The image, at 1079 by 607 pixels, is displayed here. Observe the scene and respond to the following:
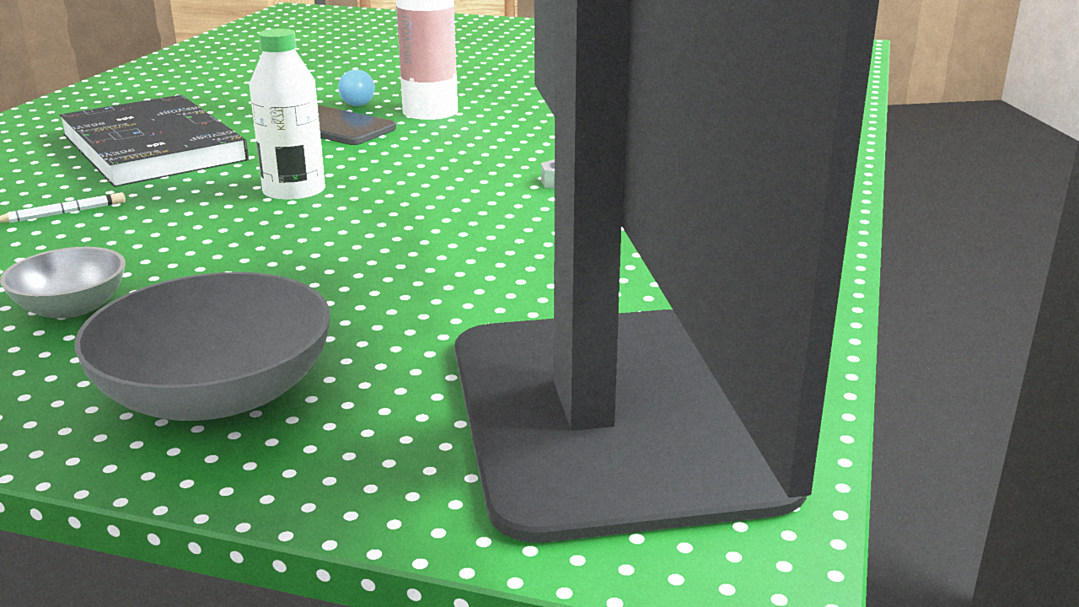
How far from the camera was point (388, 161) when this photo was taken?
1039 millimetres

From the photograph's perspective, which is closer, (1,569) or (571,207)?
(571,207)

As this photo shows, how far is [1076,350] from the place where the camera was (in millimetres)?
1325

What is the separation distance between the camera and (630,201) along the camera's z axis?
538mm

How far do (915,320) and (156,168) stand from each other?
2209mm

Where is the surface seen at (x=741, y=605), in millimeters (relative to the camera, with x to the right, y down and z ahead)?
(92, 138, 494)

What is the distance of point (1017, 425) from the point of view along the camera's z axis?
1.64 metres

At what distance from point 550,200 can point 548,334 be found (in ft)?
0.87

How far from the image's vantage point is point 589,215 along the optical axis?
1.797 ft

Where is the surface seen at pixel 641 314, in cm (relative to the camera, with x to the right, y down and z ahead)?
(6.9, 0.7, 73.2)

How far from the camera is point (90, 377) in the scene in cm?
60.3

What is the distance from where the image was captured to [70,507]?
0.56 metres

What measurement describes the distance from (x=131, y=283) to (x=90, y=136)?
312 mm

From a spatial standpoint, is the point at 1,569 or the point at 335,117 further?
the point at 1,569

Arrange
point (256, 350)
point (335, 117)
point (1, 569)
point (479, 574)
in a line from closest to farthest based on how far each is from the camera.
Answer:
point (479, 574) → point (256, 350) → point (335, 117) → point (1, 569)

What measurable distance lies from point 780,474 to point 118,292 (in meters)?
0.58

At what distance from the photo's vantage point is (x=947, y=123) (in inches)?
167.28
